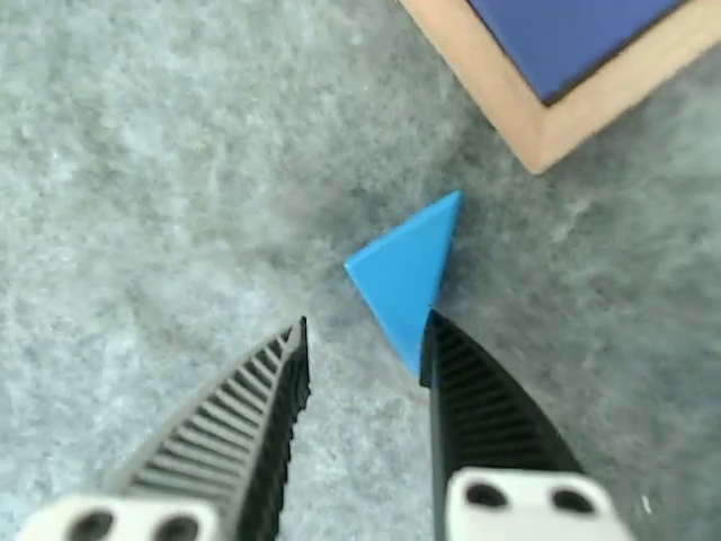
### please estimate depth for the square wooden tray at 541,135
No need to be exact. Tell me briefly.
118 mm from the camera.

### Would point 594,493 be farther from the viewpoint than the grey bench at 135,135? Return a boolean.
false

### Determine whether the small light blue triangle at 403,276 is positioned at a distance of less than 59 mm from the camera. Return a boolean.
false

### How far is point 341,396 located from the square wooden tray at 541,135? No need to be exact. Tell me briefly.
About 87 mm apart.

